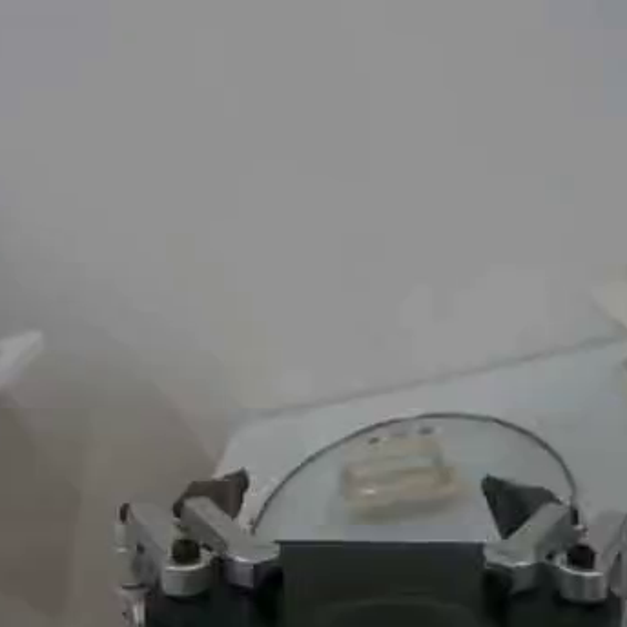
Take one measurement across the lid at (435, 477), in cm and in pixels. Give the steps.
Physical size ≈ 27.4 cm
Opposite edges: (288, 477), (571, 477)
Size in the image = 571 - 288 = 283 px
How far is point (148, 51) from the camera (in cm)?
61.7
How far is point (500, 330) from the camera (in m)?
0.690
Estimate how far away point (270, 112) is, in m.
0.626
